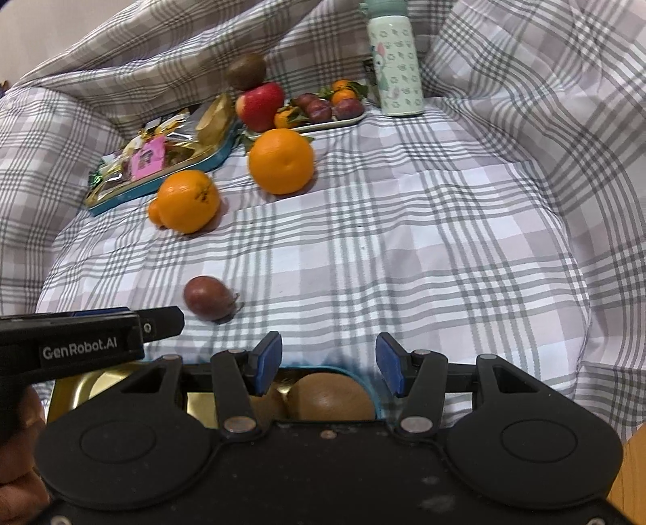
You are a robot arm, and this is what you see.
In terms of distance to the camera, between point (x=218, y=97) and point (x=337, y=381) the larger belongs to point (x=218, y=97).
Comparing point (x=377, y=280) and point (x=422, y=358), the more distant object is point (x=377, y=280).
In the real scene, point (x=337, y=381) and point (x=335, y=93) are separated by 41.3 centimetres, point to point.
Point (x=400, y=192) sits 28.3 centimetres from the camera.
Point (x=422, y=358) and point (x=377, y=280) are 13.1 centimetres apart.
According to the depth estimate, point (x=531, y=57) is 20.0 centimetres from the camera.
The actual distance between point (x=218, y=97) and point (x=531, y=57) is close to 44.7 centimetres.
